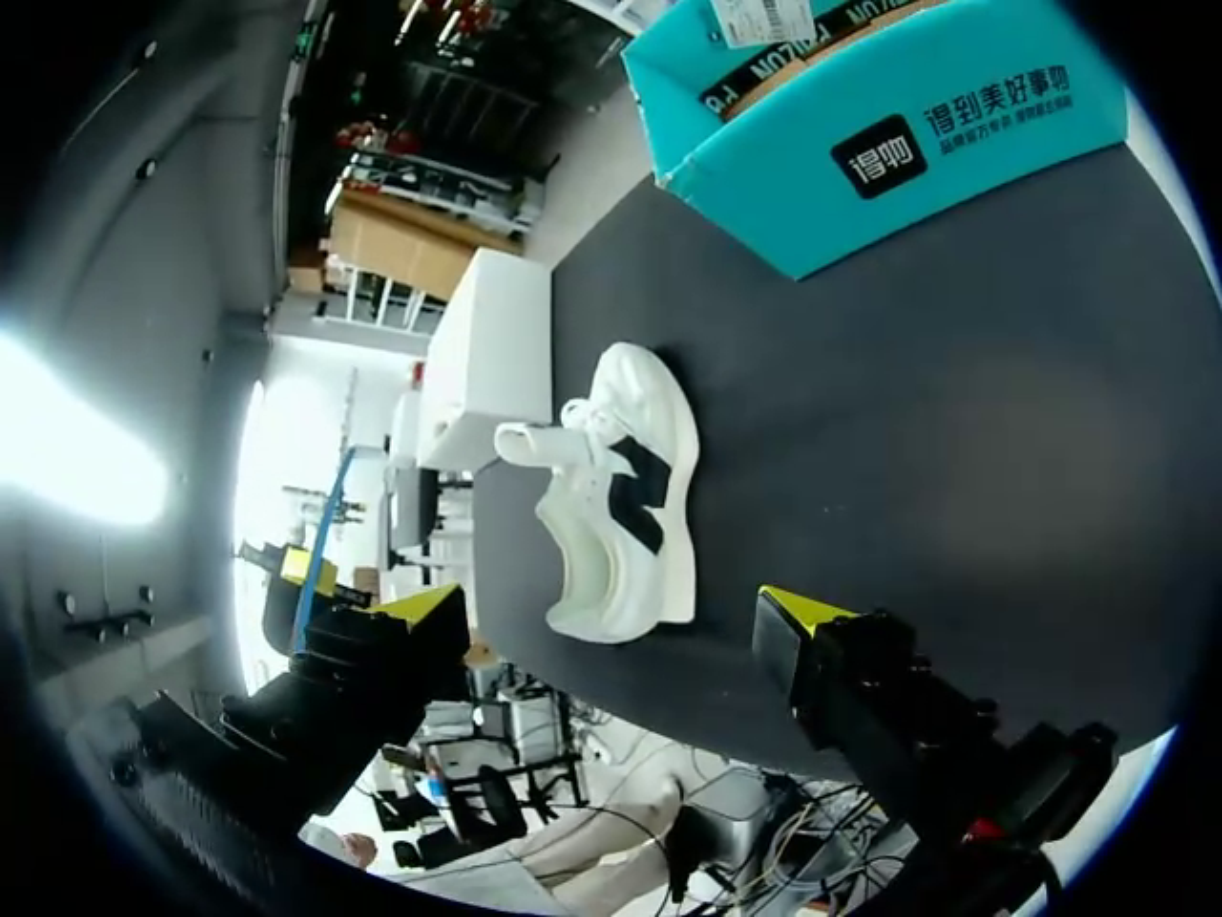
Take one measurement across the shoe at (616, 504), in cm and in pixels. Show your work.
True span ≈ 21.0 cm
Edges: (585, 399), (652, 626)
Span in the image = √((652 - 585)² + (626 - 399)²) = 237 px
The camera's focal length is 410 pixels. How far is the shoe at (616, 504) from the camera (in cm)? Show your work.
Depth = focal length × true span / span in the image = 410 × 21.0 / 237 = 36.3 cm
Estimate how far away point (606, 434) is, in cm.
34.8
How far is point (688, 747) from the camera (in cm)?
117.8
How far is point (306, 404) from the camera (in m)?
3.78
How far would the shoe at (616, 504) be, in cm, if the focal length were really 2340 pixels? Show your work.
Depth = focal length × true span / span in the image = 2340 × 21.0 / 237 = 207.3 cm
